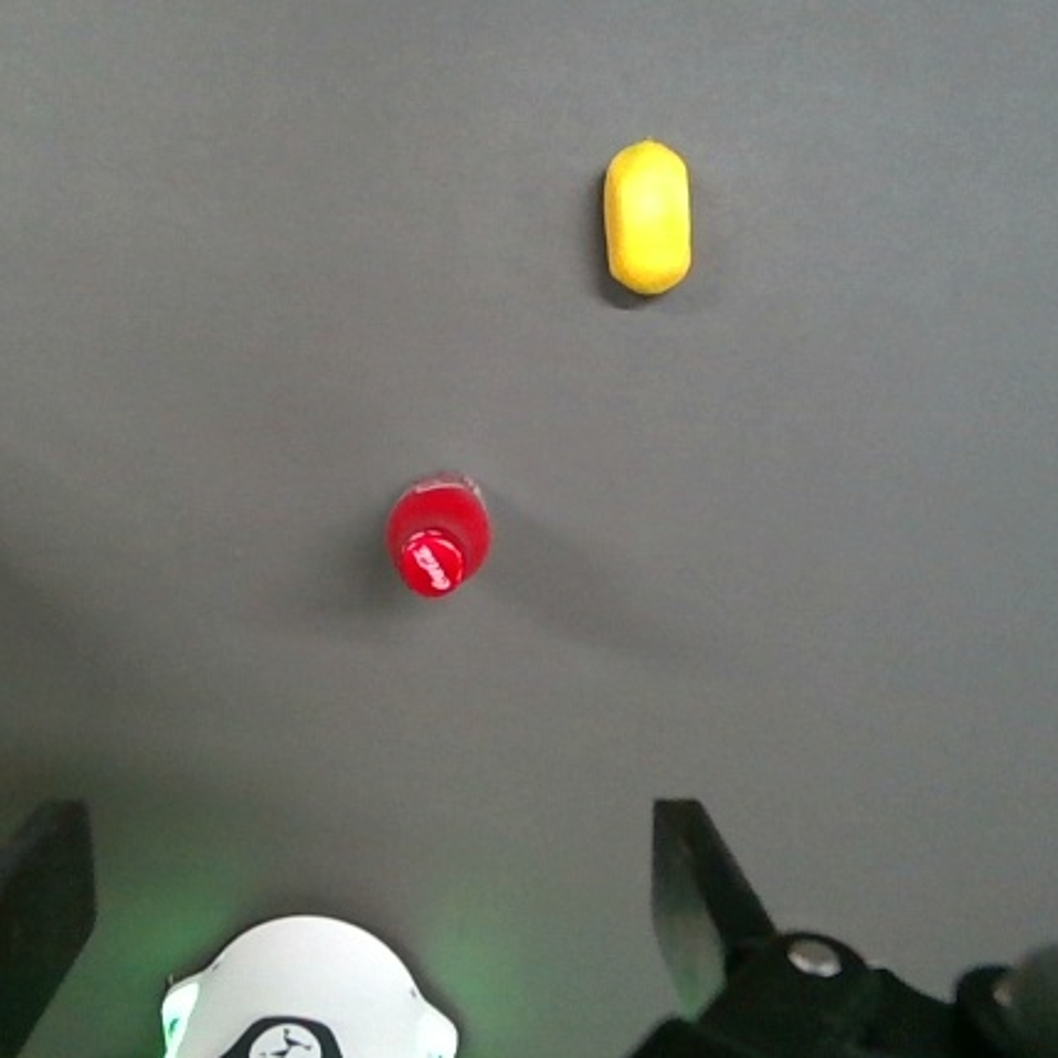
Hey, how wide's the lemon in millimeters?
~45 millimeters
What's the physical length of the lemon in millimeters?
~83 millimeters
